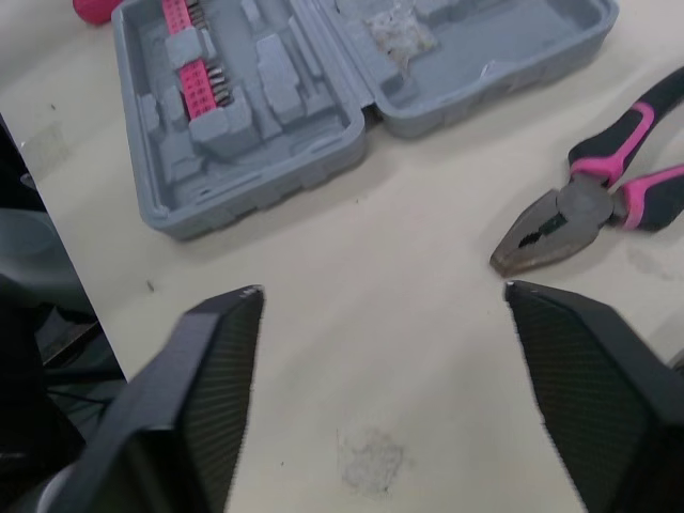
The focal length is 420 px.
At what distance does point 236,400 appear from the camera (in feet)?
0.26

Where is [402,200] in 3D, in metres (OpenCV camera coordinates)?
(0.028, -0.027, 0.205)

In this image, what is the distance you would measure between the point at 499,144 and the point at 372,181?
66 millimetres

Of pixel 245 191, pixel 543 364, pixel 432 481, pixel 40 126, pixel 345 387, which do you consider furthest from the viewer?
pixel 40 126

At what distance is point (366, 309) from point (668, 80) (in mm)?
181

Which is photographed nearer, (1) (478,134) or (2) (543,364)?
(2) (543,364)

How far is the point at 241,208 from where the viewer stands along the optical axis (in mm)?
209

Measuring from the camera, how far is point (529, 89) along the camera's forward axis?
0.727 feet

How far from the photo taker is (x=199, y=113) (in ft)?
0.78

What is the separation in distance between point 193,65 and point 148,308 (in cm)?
15.1

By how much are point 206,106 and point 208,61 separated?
43mm

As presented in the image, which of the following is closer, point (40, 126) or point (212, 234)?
point (212, 234)

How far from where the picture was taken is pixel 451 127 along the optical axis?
21.6 centimetres

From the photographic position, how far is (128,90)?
25.3 cm

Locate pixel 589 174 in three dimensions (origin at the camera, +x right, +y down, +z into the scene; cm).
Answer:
(10.6, -3.5, 18.0)

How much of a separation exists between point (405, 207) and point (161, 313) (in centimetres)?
12.9

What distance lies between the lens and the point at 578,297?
3.20 inches

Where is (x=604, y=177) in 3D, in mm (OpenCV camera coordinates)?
(111, -34, 178)

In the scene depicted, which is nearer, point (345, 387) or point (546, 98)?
point (345, 387)

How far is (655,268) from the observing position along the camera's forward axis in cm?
17.1

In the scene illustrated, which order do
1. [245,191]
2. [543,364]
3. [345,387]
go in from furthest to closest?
[245,191] > [345,387] > [543,364]

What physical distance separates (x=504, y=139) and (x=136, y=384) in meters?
0.20

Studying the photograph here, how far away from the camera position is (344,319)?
18.6cm
